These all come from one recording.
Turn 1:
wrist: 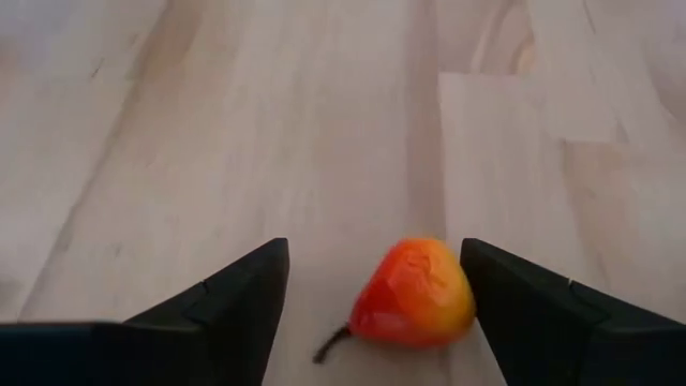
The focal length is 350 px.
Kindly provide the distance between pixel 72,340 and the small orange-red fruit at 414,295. 72 mm
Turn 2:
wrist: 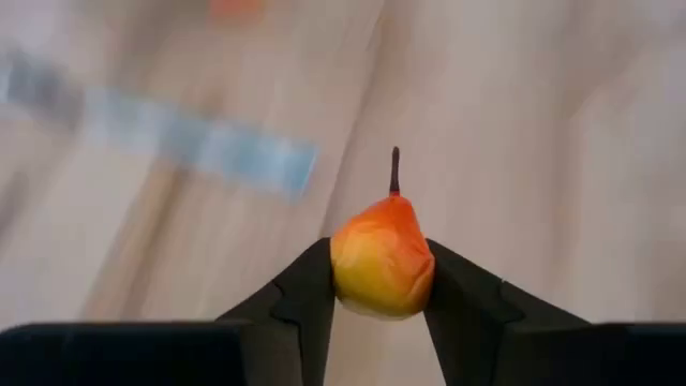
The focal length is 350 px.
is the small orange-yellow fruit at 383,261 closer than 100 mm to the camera yes
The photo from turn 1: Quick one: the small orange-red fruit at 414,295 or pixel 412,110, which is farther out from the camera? Looks like pixel 412,110.
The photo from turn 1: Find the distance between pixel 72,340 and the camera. The camera is 34 mm from pixel 72,340.
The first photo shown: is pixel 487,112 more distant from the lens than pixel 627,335 yes
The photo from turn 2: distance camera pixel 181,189 Somewhere near 174 mm.
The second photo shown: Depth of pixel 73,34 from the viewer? That's 192 mm.
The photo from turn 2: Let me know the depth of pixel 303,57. Roughly 208 mm from the viewpoint.
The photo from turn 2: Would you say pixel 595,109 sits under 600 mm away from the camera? yes
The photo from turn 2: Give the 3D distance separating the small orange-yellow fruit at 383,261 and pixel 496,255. The distance is about 127 mm.
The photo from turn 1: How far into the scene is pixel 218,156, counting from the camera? Approximately 139 mm.
